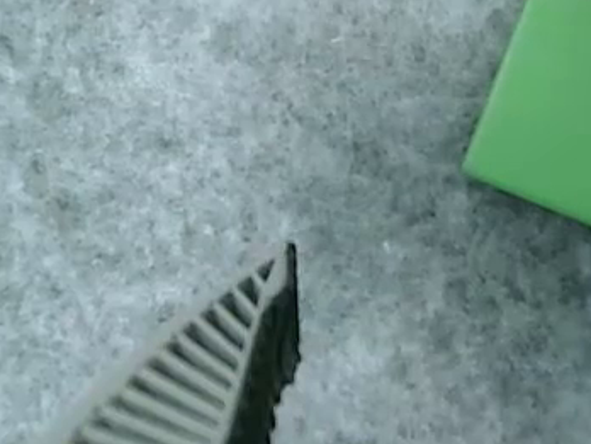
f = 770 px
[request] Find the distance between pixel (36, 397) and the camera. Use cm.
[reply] 15.5 cm
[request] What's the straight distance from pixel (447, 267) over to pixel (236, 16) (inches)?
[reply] 2.3 in
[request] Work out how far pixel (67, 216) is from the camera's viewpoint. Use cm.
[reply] 14.9 cm
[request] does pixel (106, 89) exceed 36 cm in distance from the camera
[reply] no
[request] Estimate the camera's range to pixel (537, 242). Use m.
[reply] 0.135 m
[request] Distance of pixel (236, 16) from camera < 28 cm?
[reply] yes
